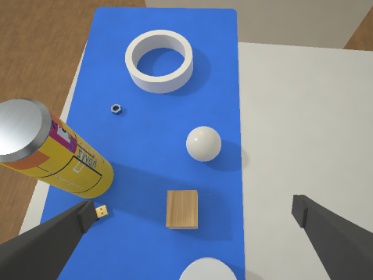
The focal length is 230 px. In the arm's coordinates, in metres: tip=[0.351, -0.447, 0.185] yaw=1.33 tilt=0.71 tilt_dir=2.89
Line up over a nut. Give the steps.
Nut: pixel (114, 108)
Spot straight below the gripper: (199, 228)
Gap right in the picture ≈ -0.115 m
Gap up in the picture ≈ 0.163 m
Picture right, in the arm's axes = (cos(yaw), sin(yaw)) = (cos(1.33), sin(1.33)) = (0.238, 0.971)
Picture up, in the arm's axes = (-sin(yaw), cos(yaw)) = (-0.971, 0.238)
Move = gap right × picture right + gap up × picture up = -0.115 × (0.238, 0.971) + 0.163 × (-0.971, 0.238) = (-0.186, -0.073) m
New position = tip + move = (0.351, -0.447) + (-0.186, -0.073) = (0.165, -0.520) m
Distance to move = √((-0.186)² + (-0.073)²) = 0.200 m
Lined up already (within 0.02 m)? 0.200 ≥ 0.02, so no
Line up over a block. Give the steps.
Block: pixel (182, 209)
Spot straight below the gripper: (199, 228)
Gap right in the picture ≈ -0.016 m
Gap up in the picture ≈ 0.017 m
Picture right, in the arm's axes = (cos(yaw), sin(yaw)) = (cos(1.33), sin(1.33)) = (0.238, 0.971)
Picture up, in the arm's axes = (-sin(yaw), cos(yaw)) = (-0.971, 0.238)
Move = gap right × picture right + gap up × picture up = -0.016 × (0.238, 0.971) + 0.017 × (-0.971, 0.238) = (-0.020, -0.011) m
New position = tip + move = (0.351, -0.447) + (-0.020, -0.011) = (0.331, -0.458) m
Distance to move = √((-0.020)² + (-0.011)²) = 0.023 m
Lined up already (within 0.02 m)? 0.023 ≥ 0.02, so no
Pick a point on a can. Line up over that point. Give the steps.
Can: pixel (42, 148)
Spot straight below the gripper: (199, 228)
Gap right in the picture ≈ -0.110 m
Gap up in the picture ≈ 0.049 m
Picture right, in the arm's axes = (cos(yaw), sin(yaw)) = (cos(1.33), sin(1.33)) = (0.238, 0.971)
Picture up, in the arm's axes = (-sin(yaw), cos(yaw)) = (-0.971, 0.238)
Move = gap right × picture right + gap up × picture up = -0.110 × (0.238, 0.971) + 0.049 × (-0.971, 0.238) = (-0.074, -0.095) m
New position = tip + move = (0.351, -0.447) + (-0.074, -0.095) = (0.277, -0.542) m
Distance to move = √((-0.074)² + (-0.095)²) = 0.120 m
Lined up already (within 0.02 m)? 0.120 ≥ 0.02, so no
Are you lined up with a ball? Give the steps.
Ball: pixel (203, 144)
Spot straight below the gripper: (199, 228)
Gap right in the picture ≈ 0.007 m
Gap up in the picture ≈ 0.088 m
Picture right, in the arm's axes = (cos(yaw), sin(yaw)) = (cos(1.33), sin(1.33)) = (0.238, 0.971)
Picture up, in the arm's axes = (-sin(yaw), cos(yaw)) = (-0.971, 0.238)
Move = gap right × picture right + gap up × picture up = 0.007 × (0.238, 0.971) + 0.088 × (-0.971, 0.238) = (-0.084, 0.028) m
New position = tip + move = (0.351, -0.447) + (-0.084, 0.028) = (0.267, -0.419) m
Distance to move = √((-0.084)² + 0.028²) = 0.089 m
Lined up (within 0.02 m)? 0.089 ≥ 0.02, so no
